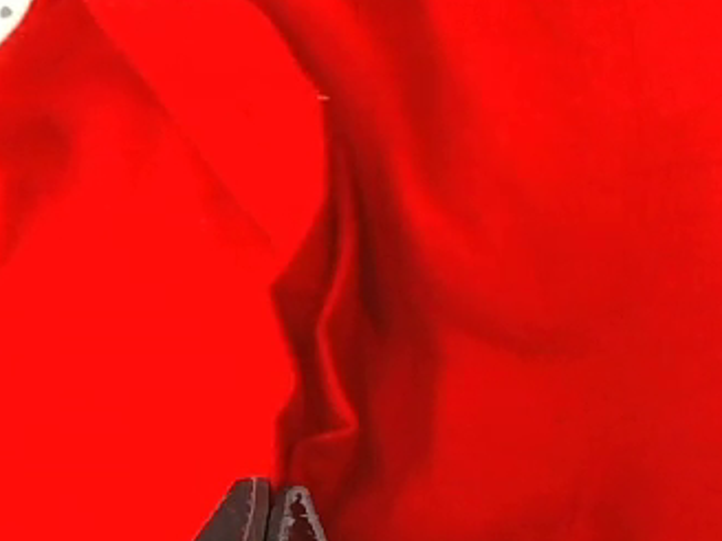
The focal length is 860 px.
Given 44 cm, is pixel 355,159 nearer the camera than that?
Yes

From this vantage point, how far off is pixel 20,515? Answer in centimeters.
It's roughly 23.9 cm from the lens.

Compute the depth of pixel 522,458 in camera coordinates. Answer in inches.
Maybe 6.4 in.

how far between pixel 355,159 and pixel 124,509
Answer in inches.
It's about 4.3 in.

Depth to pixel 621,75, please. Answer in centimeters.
Looks like 18.1 cm.

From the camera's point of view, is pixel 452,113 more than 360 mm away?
No

